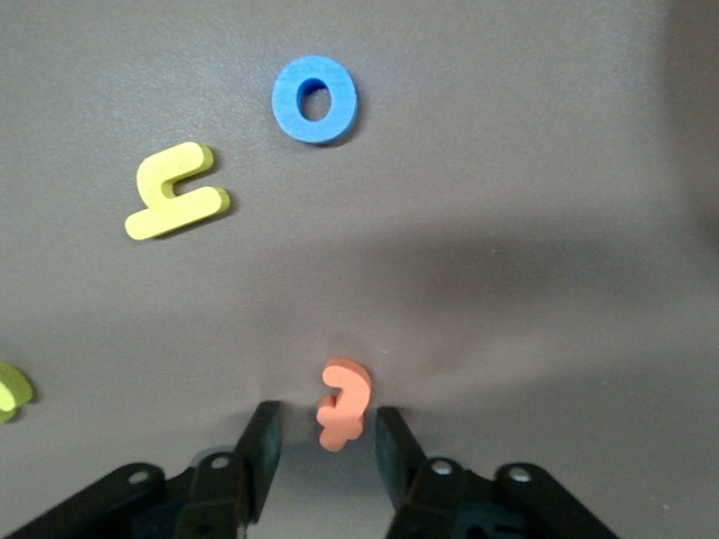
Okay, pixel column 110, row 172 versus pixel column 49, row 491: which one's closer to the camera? pixel column 110, row 172
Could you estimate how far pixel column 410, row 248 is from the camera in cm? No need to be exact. 14 cm
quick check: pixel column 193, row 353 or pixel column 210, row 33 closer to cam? pixel column 210, row 33
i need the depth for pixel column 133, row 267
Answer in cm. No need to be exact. 15 cm
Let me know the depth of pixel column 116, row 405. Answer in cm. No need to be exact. 16 cm
